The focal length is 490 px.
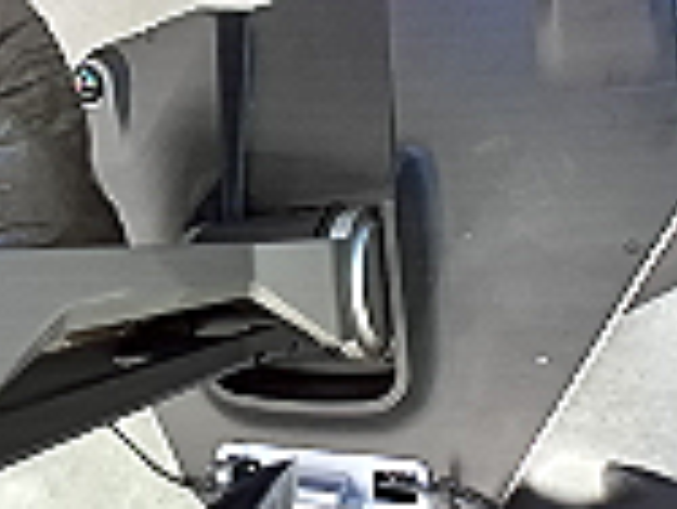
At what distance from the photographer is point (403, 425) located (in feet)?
1.331

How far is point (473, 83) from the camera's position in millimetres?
391

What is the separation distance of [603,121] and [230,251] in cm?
28.9

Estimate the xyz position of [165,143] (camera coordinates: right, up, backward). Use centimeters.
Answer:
(-17.9, 11.6, -52.8)

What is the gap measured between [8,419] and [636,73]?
0.420 meters

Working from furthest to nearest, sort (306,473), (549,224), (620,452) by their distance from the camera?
1. (620,452)
2. (306,473)
3. (549,224)

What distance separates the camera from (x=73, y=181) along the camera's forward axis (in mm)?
329

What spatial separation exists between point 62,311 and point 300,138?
1.133 feet

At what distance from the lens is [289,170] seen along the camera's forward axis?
493 mm

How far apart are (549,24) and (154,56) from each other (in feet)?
1.300

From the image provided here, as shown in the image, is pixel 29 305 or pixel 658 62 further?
pixel 658 62

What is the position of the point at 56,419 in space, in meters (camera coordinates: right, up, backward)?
(-0.101, -0.060, -0.187)

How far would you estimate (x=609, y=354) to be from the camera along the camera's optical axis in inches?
24.10

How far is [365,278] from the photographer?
1.143ft

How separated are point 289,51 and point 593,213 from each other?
13.47 inches

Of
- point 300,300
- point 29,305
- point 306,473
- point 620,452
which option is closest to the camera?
point 29,305

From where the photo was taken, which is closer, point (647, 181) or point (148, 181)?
point (647, 181)

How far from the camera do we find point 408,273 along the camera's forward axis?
39.6 cm

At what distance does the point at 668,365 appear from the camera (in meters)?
0.586

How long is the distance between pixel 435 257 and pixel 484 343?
79mm

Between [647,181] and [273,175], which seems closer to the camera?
[647,181]

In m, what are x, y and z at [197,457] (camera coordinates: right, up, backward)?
(-0.146, -0.214, -0.529)

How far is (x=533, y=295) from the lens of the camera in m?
0.367
